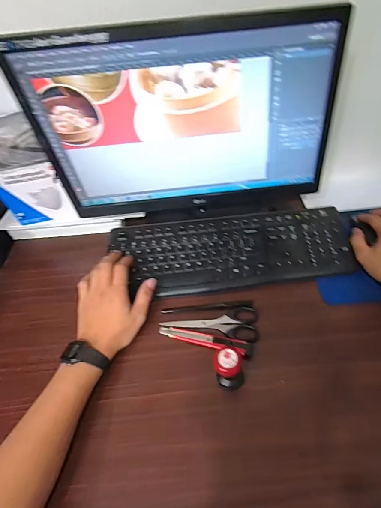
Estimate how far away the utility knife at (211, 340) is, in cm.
46.4
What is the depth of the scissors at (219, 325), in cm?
47.8
